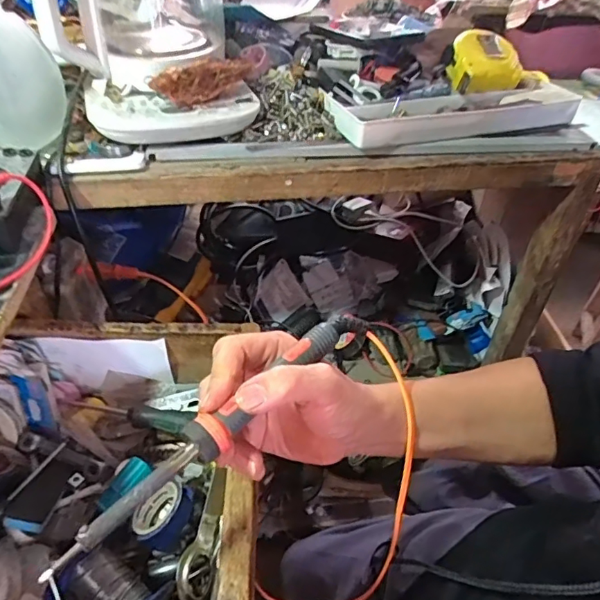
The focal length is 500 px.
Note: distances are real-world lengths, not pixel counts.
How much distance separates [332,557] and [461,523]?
15.8 cm

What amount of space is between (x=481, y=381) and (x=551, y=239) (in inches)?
11.31

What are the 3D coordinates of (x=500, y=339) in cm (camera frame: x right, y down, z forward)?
(28.2, 5.5, 70.9)

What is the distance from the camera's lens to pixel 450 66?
1.846 ft

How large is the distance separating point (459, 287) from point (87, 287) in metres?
0.526

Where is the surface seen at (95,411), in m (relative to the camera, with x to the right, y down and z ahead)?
(-0.195, 0.106, 0.479)

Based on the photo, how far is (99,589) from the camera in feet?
1.169

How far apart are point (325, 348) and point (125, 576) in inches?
8.72

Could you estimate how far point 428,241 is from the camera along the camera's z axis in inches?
32.35

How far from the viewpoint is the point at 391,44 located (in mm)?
563

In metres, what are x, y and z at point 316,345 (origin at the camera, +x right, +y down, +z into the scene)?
(0.011, 0.030, 0.336)

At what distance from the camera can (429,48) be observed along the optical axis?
582mm

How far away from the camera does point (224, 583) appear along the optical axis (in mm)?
310

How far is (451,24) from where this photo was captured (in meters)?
0.639

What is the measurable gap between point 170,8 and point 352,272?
46.9 cm

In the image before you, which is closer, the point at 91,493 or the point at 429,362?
the point at 91,493

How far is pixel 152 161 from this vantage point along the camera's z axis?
0.484 meters

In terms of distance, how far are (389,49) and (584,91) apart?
199.9 cm

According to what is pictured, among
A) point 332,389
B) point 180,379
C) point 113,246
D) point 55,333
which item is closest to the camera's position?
point 332,389

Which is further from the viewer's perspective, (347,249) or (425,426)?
(347,249)

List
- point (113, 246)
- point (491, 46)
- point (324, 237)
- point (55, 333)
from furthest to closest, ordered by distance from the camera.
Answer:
point (324, 237), point (113, 246), point (491, 46), point (55, 333)

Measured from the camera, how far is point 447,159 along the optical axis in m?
0.515
